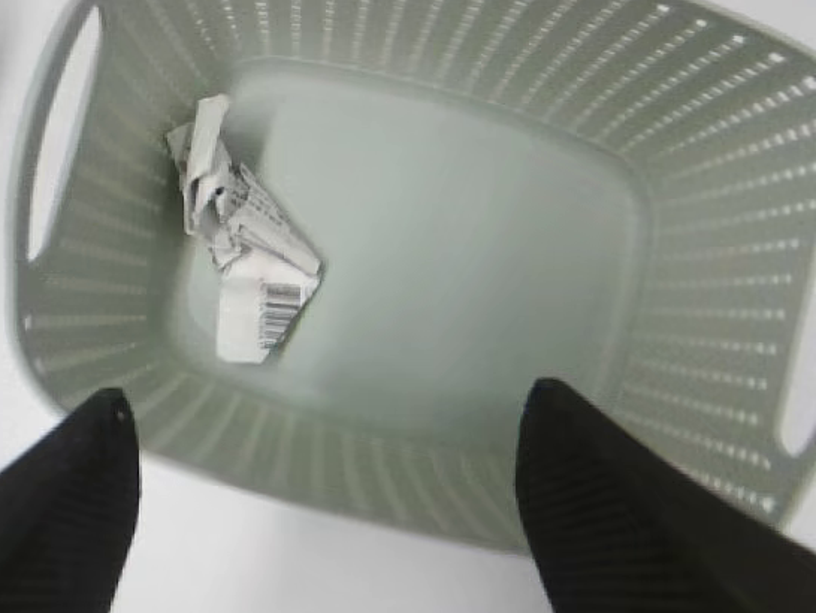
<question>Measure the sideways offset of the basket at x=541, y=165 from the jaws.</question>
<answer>Right 7.9 cm</answer>
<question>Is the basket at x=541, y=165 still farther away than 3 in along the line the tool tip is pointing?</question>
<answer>Yes</answer>
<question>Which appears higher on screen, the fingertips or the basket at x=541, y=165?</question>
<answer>The basket at x=541, y=165</answer>
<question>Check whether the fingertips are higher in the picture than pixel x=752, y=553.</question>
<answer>Yes</answer>
